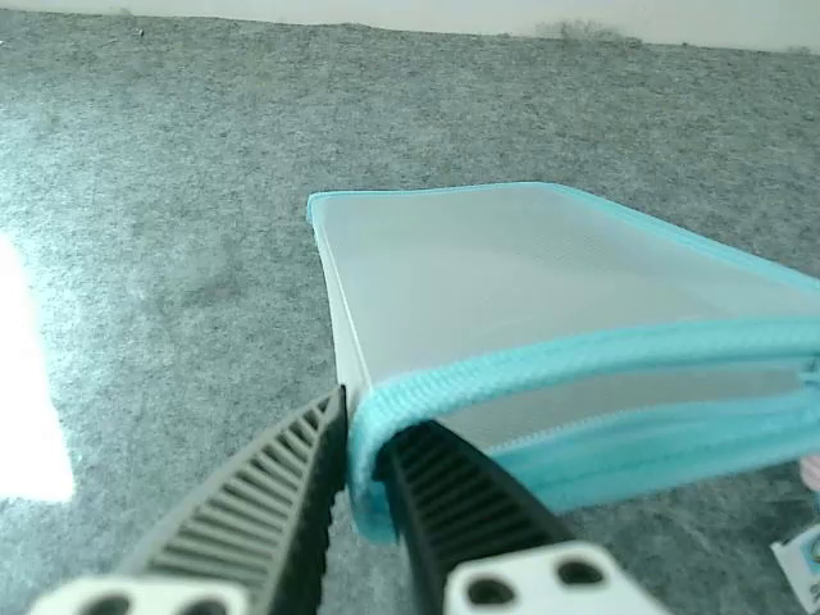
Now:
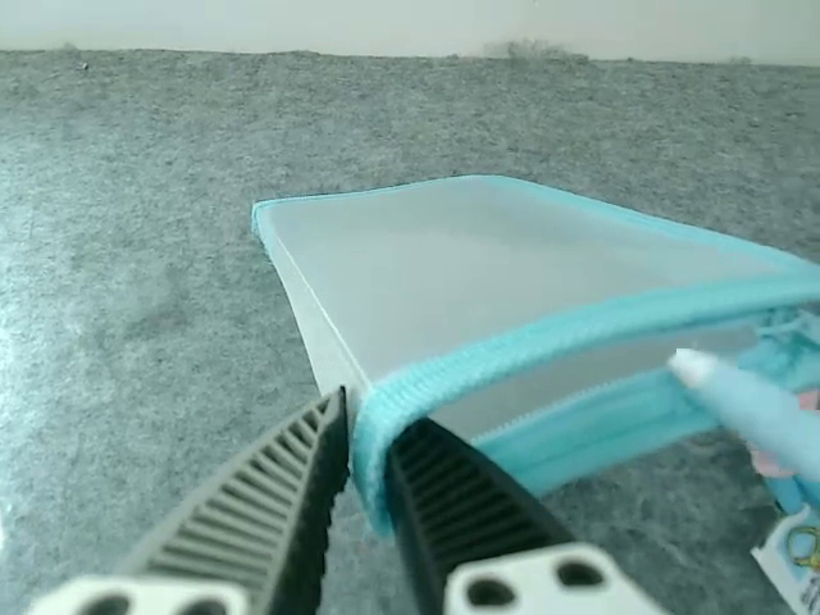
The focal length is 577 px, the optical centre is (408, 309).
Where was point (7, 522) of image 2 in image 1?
[78, 470]
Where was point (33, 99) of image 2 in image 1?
[92, 65]
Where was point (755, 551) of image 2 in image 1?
[775, 546]
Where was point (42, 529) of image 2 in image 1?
[110, 479]
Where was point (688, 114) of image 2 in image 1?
[741, 105]
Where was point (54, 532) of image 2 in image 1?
[121, 482]
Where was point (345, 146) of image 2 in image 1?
[393, 125]
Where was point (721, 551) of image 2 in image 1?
[744, 540]
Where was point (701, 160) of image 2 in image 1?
[751, 153]
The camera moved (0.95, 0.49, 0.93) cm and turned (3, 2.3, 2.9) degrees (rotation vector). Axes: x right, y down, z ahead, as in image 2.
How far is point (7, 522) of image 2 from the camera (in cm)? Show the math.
Match in image 1: (78, 470)
Lens distortion: small
With the camera's turn undone = (78, 470) rotated by (-3, -2.3, -2.9) degrees = (50, 525)
Shift in x = 50 - 7 = 43 px
Pixels from centre = 50 - 408 = -358 px
Depth = (focal length * move right - pixels from centre * move ahead) / shift = (577 * 0.95 - (-358) * 0.93) / 43 = (548.15 - (-332.94)) / 43 = 881.09 / 43 = 20.5 cm
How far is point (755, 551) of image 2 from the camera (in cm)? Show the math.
Match in image 1: (775, 546)
Lens distortion: small
With the camera's turn undone = (775, 546) rotated by (-3, -2.3, -2.9) degrees = (763, 557)
Shift in x = 763 - 755 = 8 px, too small to triangulate
Estimated depth ≈ 19.4 cm
